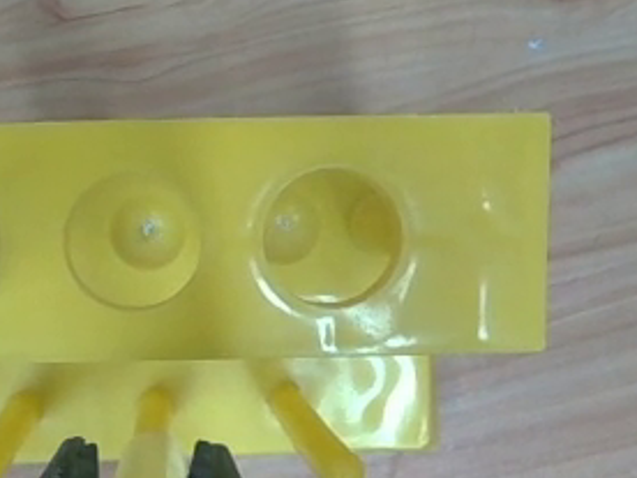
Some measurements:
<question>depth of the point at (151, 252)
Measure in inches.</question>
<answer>Maybe 6 inches.</answer>
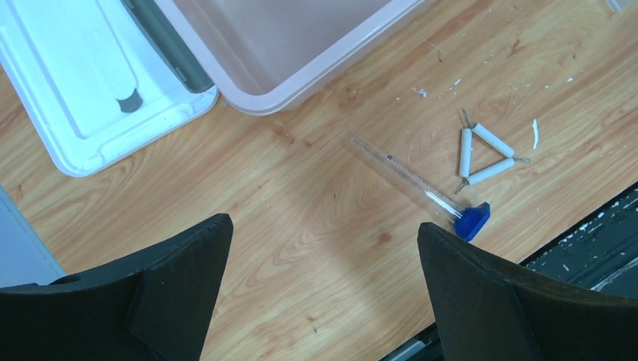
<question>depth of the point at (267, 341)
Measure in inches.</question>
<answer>Maybe 15 inches.</answer>
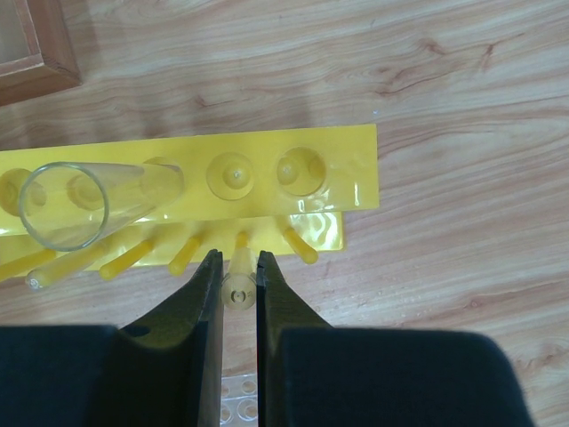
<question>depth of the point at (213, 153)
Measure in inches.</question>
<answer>Maybe 7 inches.</answer>
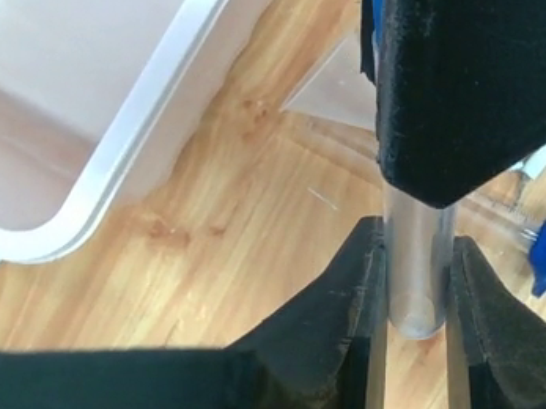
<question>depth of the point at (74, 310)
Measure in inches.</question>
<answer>Maybe 17 inches.</answer>
